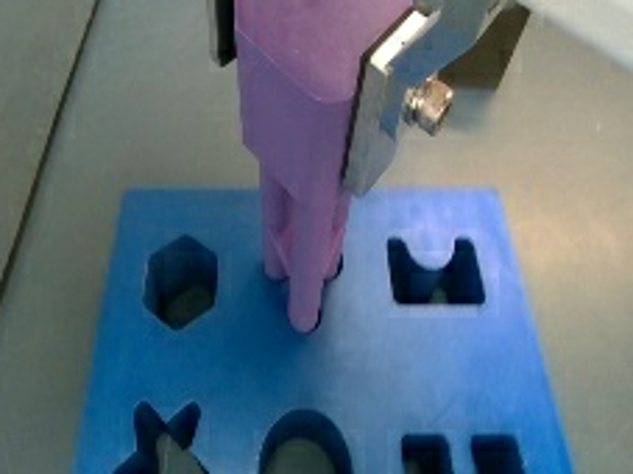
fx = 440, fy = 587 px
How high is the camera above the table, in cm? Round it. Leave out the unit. 27
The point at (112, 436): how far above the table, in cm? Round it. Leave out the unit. 5
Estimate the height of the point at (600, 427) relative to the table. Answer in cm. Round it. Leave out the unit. 0
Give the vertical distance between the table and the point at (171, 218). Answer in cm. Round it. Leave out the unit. 5
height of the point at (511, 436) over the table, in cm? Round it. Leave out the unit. 5
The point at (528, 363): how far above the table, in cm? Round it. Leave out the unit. 5
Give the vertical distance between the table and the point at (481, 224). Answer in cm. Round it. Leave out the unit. 5
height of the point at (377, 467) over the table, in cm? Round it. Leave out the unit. 5
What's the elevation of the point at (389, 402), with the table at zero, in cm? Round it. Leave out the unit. 5
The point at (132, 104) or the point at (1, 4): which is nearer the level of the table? point at (132, 104)
